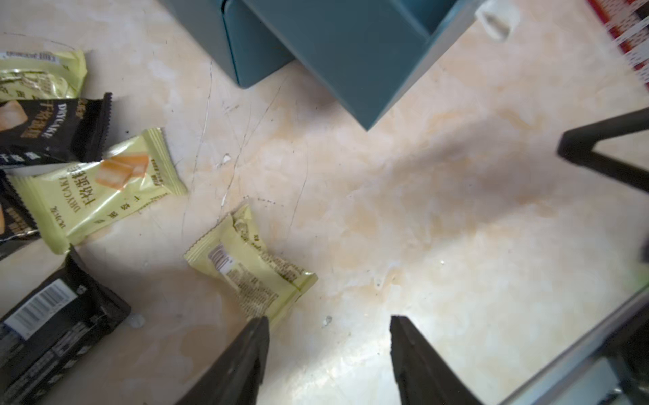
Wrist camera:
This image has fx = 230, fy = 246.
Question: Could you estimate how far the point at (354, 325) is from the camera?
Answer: Roughly 6.8 inches.

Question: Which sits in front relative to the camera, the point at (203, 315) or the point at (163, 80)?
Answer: The point at (203, 315) is nearer.

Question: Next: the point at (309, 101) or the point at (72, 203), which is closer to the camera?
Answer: Should be the point at (72, 203).

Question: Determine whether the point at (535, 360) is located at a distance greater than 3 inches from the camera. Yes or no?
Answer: Yes.

